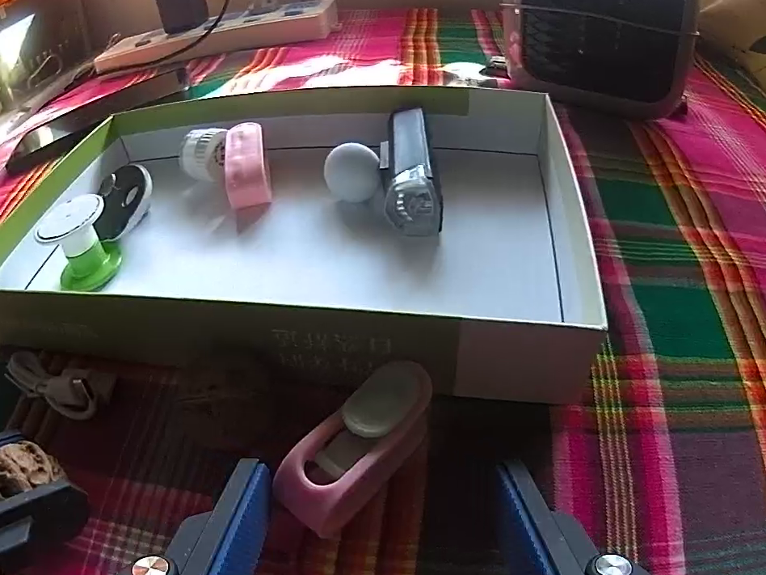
<question>where is the pink clip-like gadget at (359, 446) relative to the white ball at (350, 173) in camera left/right, up/down, forward/back terms? (Unit: inches) Roughly is fine.</question>
<answer>right: 0 inches; down: 4 inches; back: 3 inches</answer>
<question>Looking at the gripper camera image, is the pink clip-like gadget narrower than 1.6 inches? Answer yes or no.</question>
<answer>yes</answer>
